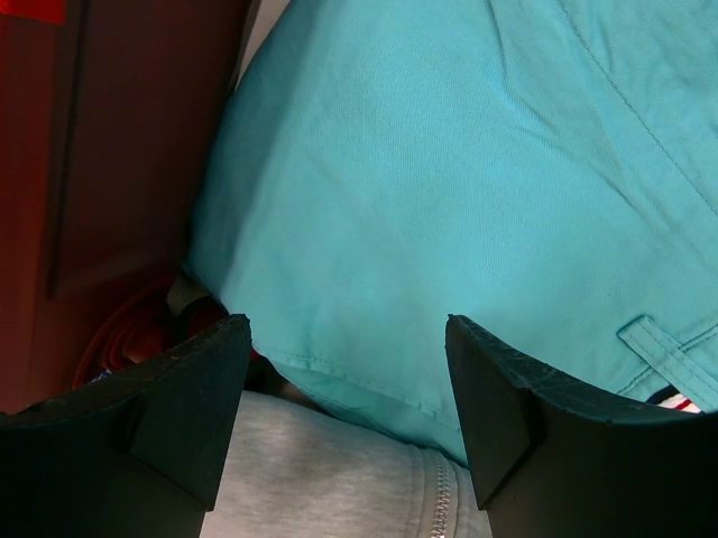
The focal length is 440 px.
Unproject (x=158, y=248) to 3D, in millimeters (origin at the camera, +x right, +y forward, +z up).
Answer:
(-94, 201, 12)

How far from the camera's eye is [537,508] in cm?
7.3

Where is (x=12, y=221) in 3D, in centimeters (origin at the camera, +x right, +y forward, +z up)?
(-9.7, 12.0, 1.5)

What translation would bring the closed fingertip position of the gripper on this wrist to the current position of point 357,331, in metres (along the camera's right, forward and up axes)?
(0.004, 0.058, -0.010)

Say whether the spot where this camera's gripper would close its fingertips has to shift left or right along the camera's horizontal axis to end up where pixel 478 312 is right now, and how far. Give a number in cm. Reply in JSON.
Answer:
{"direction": "right", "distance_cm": 5.4}

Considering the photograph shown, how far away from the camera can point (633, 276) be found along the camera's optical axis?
161mm

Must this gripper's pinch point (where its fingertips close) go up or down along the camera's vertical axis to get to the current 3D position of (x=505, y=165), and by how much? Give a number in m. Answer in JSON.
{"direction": "up", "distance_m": 0.056}

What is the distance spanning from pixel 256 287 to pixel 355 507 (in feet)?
0.36

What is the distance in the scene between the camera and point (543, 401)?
2.91 inches

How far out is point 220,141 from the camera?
0.20 m

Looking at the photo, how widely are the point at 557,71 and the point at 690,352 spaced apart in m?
0.11

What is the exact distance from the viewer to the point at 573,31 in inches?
5.44

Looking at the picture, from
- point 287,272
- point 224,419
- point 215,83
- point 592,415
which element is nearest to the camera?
point 592,415

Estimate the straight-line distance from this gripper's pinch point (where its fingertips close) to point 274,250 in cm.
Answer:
6.8

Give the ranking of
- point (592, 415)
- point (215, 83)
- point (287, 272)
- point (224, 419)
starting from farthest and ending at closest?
point (287, 272) > point (215, 83) > point (224, 419) > point (592, 415)

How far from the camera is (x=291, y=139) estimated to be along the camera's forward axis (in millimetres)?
179

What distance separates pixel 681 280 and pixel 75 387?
25.3cm

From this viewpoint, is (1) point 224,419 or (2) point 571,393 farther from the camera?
(1) point 224,419

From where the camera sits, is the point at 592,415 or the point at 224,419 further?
the point at 224,419

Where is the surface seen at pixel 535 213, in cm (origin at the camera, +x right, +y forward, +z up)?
(6.5, 16.3, 2.3)

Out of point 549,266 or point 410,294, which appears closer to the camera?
point 549,266

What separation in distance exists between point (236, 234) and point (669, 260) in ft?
0.58

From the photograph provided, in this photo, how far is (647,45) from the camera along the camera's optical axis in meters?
0.14

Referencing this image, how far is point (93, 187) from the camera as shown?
0.14 meters

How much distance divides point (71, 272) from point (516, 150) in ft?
0.55

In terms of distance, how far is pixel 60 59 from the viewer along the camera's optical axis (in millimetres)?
109

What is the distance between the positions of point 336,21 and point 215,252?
11.7 centimetres
